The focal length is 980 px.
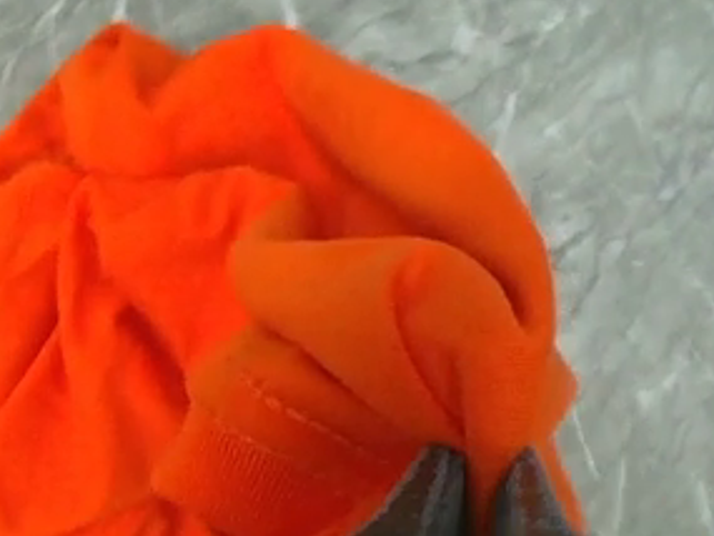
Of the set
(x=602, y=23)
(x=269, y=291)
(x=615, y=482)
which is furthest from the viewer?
(x=602, y=23)

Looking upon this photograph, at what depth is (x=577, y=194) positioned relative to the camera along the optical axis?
0.40 m

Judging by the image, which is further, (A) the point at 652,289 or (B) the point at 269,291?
(A) the point at 652,289

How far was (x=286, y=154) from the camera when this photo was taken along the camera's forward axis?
0.30 meters

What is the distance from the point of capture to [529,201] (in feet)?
1.29

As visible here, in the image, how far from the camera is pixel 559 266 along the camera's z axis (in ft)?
1.28

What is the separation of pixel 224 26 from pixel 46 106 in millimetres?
70

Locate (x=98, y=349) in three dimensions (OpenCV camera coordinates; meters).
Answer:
(-0.072, 0.024, 0.295)

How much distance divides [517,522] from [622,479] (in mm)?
300

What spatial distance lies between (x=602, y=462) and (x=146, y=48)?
0.23m

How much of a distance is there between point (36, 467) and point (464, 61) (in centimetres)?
21.8

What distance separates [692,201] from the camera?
41.8 centimetres

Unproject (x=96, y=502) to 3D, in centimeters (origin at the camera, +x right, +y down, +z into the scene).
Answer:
(-7.2, 6.6, 28.6)

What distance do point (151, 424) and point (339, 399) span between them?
0.14 m

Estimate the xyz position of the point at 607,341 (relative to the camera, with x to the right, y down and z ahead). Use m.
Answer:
(0.103, 0.030, 0.393)

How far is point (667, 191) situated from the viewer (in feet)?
1.36

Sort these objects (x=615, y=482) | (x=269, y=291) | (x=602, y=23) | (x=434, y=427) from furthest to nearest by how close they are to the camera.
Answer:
1. (x=602, y=23)
2. (x=615, y=482)
3. (x=269, y=291)
4. (x=434, y=427)

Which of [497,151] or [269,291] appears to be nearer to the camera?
[269,291]

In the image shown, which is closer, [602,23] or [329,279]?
[329,279]

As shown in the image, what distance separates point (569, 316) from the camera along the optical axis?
38.9 cm

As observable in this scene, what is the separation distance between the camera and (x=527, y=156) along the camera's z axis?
0.40m

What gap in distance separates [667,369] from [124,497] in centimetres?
22.7

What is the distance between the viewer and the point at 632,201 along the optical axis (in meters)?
0.41
